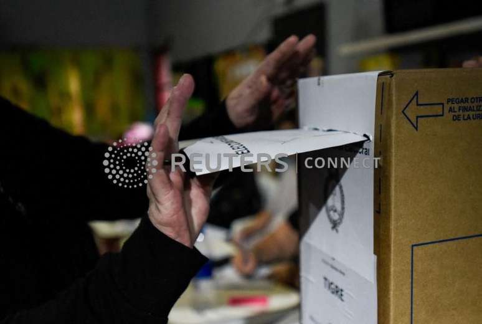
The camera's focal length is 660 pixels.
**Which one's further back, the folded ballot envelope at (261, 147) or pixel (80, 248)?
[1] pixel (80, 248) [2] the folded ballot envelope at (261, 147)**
[1] pixel (80, 248)

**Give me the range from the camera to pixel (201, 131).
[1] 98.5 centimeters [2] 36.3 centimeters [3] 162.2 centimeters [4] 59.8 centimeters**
[1] 98.5 centimeters

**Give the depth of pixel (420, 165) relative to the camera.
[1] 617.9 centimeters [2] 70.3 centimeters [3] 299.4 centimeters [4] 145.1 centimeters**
[2] 70.3 centimeters

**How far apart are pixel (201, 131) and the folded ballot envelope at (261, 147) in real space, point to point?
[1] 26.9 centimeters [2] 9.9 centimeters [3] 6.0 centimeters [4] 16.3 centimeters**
[1] 26.9 centimeters

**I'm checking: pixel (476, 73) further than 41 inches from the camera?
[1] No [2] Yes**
[1] No

